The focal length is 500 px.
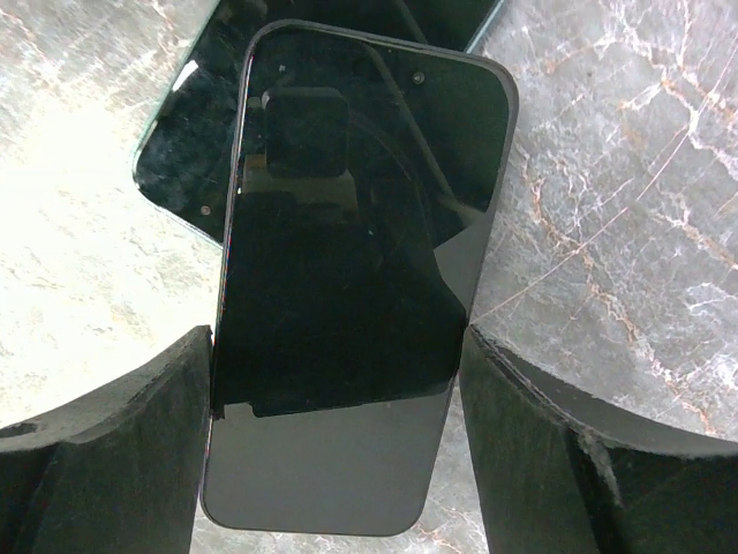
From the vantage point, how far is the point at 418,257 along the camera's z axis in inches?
5.48

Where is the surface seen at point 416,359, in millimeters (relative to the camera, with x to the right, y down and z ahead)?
(14, 24, 146)

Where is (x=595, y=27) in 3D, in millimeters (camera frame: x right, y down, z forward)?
(69, -77, 156)

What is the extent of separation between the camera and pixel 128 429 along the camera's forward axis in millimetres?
81

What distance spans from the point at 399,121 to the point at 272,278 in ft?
0.17

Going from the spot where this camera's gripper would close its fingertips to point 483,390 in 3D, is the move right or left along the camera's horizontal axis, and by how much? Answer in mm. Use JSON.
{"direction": "right", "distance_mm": 36}

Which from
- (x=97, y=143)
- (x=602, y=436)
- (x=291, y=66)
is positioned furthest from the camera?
(x=97, y=143)

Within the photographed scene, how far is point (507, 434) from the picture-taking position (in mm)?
103

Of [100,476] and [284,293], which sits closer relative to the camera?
[100,476]

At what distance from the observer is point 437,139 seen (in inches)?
5.20

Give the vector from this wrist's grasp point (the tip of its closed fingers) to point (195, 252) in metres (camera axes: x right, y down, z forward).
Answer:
(-0.050, -0.026, 0.018)

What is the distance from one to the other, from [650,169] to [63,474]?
177mm

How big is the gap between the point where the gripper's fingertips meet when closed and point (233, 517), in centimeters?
6.5

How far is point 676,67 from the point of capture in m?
0.16

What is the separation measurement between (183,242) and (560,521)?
0.14 m

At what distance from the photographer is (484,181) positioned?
13.6 centimetres

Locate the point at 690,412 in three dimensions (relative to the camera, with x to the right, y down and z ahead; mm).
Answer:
(115, 49, 184)

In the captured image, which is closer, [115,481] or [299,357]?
[115,481]

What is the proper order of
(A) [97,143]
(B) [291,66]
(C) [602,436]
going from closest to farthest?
(C) [602,436] < (B) [291,66] < (A) [97,143]

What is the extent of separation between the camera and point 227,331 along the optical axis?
0.447 ft

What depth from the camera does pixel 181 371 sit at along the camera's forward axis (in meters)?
0.11

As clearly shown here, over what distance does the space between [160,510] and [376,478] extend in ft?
0.24

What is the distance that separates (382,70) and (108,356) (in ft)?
0.44

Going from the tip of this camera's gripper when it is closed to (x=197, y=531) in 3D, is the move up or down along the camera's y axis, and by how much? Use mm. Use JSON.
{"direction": "down", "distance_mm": 82}

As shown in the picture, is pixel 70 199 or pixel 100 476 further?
pixel 70 199

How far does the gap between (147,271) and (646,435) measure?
153 millimetres

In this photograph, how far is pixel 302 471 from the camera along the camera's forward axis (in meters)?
0.15
